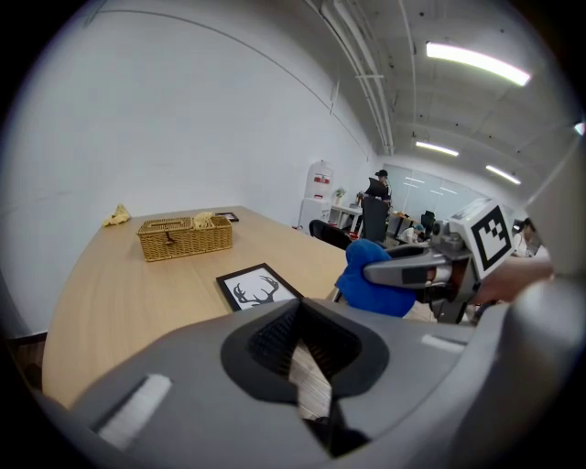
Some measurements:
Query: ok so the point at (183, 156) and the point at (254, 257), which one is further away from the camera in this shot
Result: point at (183, 156)
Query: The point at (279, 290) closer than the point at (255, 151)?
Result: yes
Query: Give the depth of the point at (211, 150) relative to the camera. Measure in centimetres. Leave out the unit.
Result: 79.4
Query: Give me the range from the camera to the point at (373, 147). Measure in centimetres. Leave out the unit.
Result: 347.7
